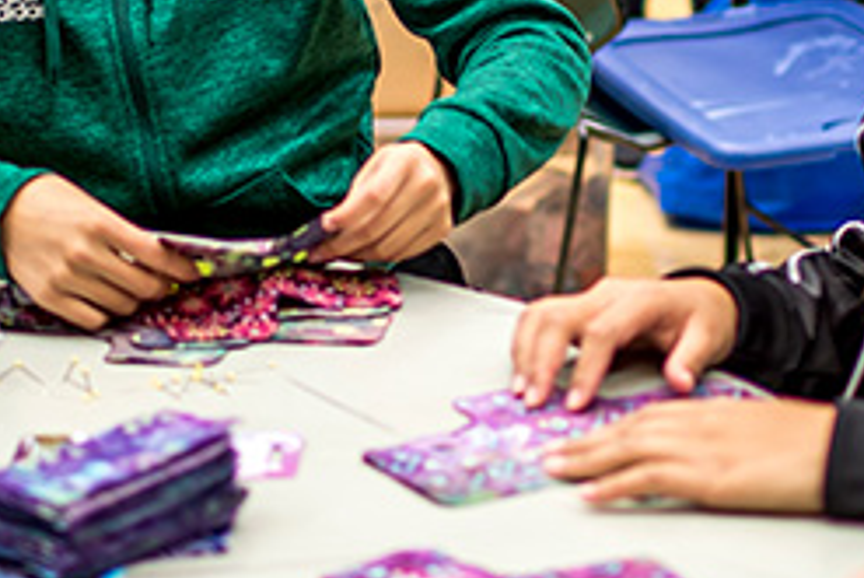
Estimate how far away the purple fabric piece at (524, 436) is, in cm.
128.4
